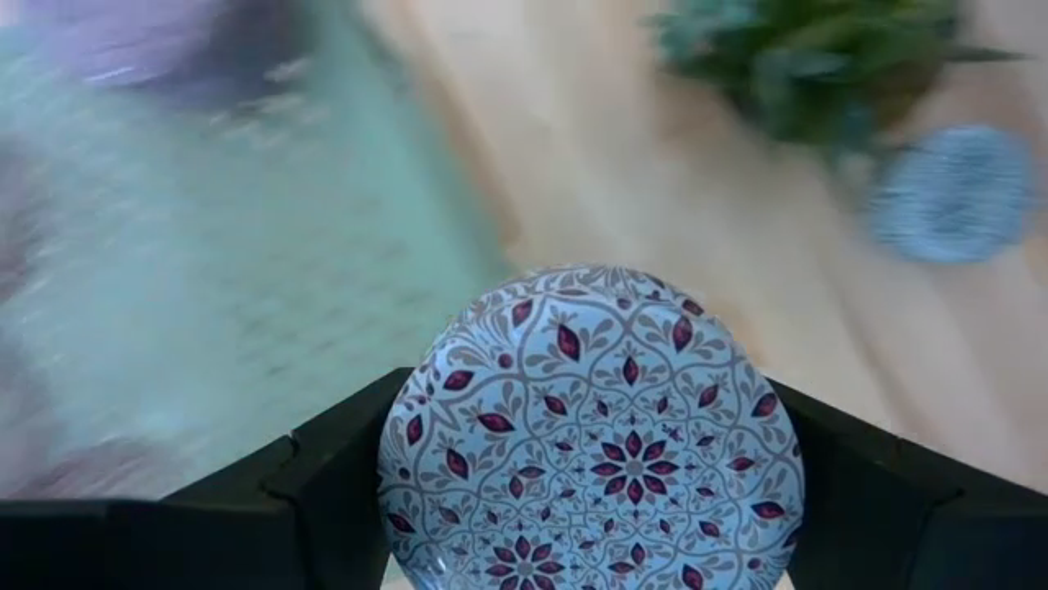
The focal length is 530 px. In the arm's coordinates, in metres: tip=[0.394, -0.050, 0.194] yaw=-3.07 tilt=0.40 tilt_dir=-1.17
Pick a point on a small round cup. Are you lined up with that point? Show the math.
Small round cup: pixel (593, 435)
Spot straight below the gripper: (577, 393)
Offset right in the picture ~ 0.004 m
Offset up in the picture ~ 0.000 m
Picture right, in the arm's axes = (cos(yaw), sin(yaw)) = (cos(-3.07), sin(-3.07)) = (-0.997, -0.072)
Picture up, in the arm's axes = (-sin(yaw), cos(yaw)) = (0.072, -0.997)
Move = offset right * picture right + offset up * picture up = 0.004 * (-0.997, -0.072) + 0.000 * (0.072, -0.997) = (-0.004, 0.000) m
Goal = tip + move = (0.394, -0.050) + (-0.004, 0.000) = (0.390, -0.050) m
Length of the move = sqrt((-0.004)**2 + 0.000**2) = 0.004 m
Lined up (within 0.02 m)? 0.004 < 0.02, so yes
